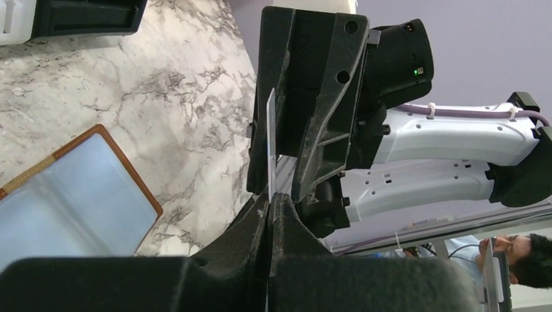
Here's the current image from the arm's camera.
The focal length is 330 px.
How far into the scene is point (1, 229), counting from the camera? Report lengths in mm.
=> 197 mm
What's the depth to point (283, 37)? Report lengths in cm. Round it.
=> 20 cm
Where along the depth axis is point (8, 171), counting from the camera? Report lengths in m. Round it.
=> 0.22 m
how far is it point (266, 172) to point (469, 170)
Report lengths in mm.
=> 352 mm
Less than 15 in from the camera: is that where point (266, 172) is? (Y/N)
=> Y
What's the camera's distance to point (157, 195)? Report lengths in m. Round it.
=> 0.34 m
